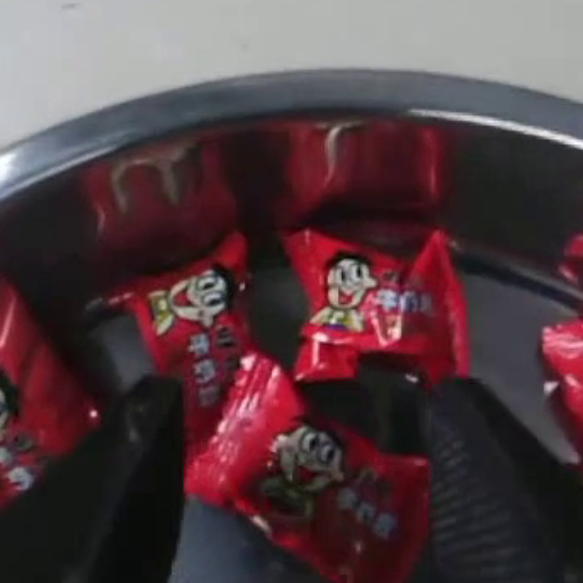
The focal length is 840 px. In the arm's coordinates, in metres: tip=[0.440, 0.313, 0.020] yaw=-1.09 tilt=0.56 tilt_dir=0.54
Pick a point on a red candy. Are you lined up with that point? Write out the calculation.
Red candy: pixel (344, 503)
Going straight down, the gripper lands at: (315, 427)
Offset right in the image ≈ 0.005 m
Offset up in the image ≈ -0.012 m
Image right, in the arm's axes = (cos(yaw), sin(yaw)) = (cos(-1.09), sin(-1.09)) = (0.462, -0.887)
Image up, in the arm's axes = (-sin(yaw), cos(yaw)) = (0.887, 0.462)
Move = offset right × image right + offset up × image up = 0.005 × (0.462, -0.887) + (-0.012) × (0.887, 0.462) = (-0.008, -0.010) m
Target = tip + move = (0.440, 0.313) + (-0.008, -0.010) = (0.432, 0.303) m
Distance to move = √((-0.008)² + (-0.010)²) = 0.013 m
Lined up (within 0.02 m)? 0.013 < 0.02, so yes
